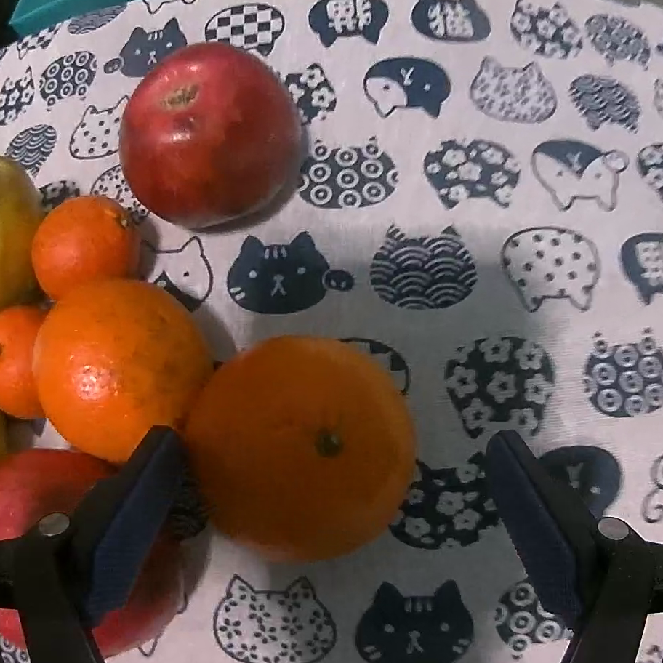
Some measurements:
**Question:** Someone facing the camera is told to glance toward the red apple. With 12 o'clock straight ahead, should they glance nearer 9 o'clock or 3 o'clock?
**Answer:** 3 o'clock.

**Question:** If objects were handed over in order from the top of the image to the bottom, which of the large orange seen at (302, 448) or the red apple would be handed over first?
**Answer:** The red apple.

